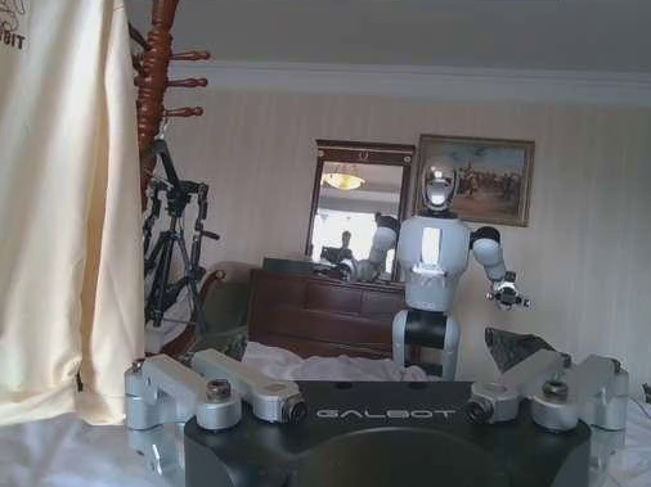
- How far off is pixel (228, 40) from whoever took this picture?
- 142 in
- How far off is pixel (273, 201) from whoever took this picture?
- 153 in
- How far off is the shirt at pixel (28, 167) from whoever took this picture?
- 22 in
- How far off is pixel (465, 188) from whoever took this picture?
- 139 in
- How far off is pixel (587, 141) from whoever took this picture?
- 132 in
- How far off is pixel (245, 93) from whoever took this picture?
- 158 in
